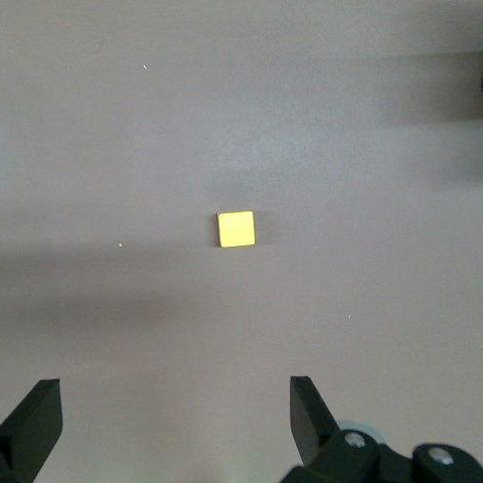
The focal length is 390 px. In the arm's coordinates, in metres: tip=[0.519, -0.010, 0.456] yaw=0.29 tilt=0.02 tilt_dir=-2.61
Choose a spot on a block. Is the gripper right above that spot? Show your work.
Block: at (236, 227)
Spot straight below the gripper: (198, 245)
Error right in the picture: about 0.057 m
Error up in the picture: about 0.031 m
Picture right, in the arm's axes = (cos(yaw), sin(yaw)) = (cos(0.29), sin(0.29)) = (0.958, 0.286)
Picture up, in the arm's axes = (-sin(yaw), cos(yaw)) = (-0.286, 0.958)
Move = error right * picture right + error up * picture up = 0.057 * (0.958, 0.286) + 0.031 * (-0.286, 0.958) = (0.046, 0.046) m
New position = tip + move = (0.519, -0.010) + (0.046, 0.046) = (0.565, 0.036) m
Length of the move = sqrt(0.046^2 + 0.046^2) = 0.065 m
Lined up (within 0.02 m)? 0.065 >= 0.02, so no
